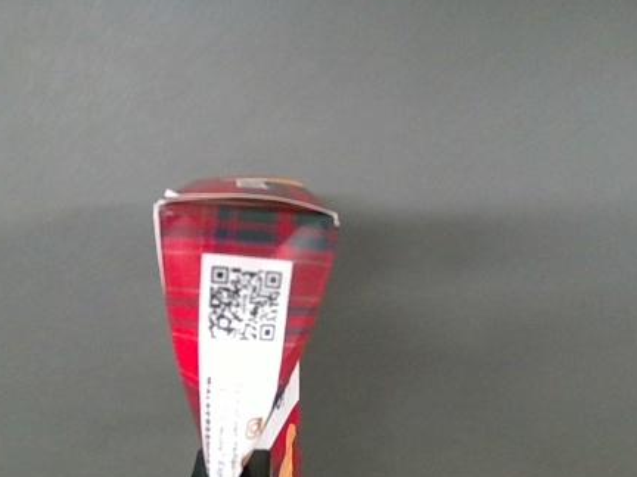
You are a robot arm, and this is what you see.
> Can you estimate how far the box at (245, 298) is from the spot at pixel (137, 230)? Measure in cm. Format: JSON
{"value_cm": 19.0}
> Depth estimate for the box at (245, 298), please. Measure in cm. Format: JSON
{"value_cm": 12.4}
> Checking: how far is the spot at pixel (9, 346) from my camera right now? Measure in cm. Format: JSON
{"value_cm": 29.7}
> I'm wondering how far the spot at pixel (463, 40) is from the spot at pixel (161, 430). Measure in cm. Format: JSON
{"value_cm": 26.6}
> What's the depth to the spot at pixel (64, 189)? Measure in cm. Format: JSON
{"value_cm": 28.8}
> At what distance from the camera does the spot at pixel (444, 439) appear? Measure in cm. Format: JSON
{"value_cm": 33.8}
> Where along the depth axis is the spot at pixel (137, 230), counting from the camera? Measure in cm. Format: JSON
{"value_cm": 29.6}
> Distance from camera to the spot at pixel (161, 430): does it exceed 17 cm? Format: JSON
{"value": true}
